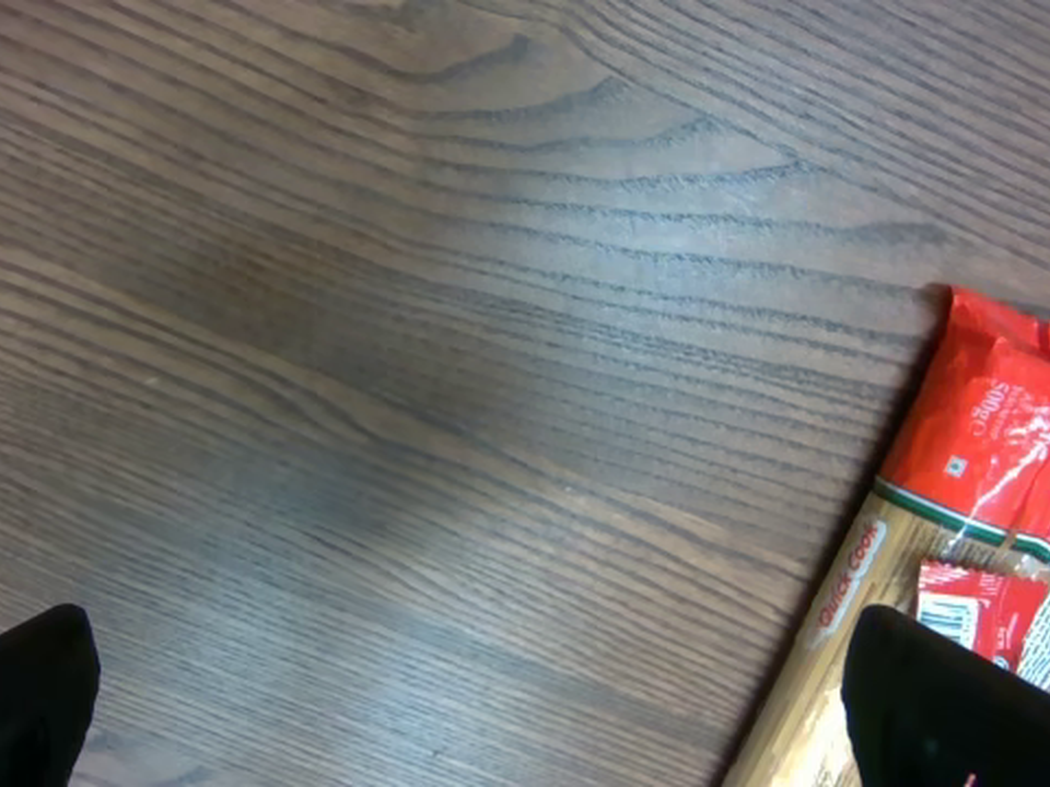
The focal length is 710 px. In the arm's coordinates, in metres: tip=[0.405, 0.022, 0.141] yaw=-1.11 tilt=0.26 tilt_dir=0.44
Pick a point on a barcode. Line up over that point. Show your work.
Barcode: at (946, 611)
Going straight down, the gripper lands at: (454, 411)
Error right in the picture ≈ 0.150 m
Error up in the picture ≈ -0.052 m
Picture right, in the arm's axes = (cos(yaw), sin(yaw)) = (cos(-1.11), sin(-1.11)) = (0.445, -0.896)
Picture up, in the arm's axes = (-sin(yaw), cos(yaw)) = (0.896, 0.445)
Move = error right * picture right + error up * picture up = 0.150 * (0.445, -0.896) + (-0.052) * (0.896, 0.445) = (0.020, -0.158) m
Goal = tip + move = (0.405, 0.022) + (0.020, -0.158) = (0.425, -0.136) m
Length of the move = sqrt(0.020^2 + (-0.158)^2) = 0.159 m
Already lined up (within 0.02 m)? 0.159 >= 0.02, so no
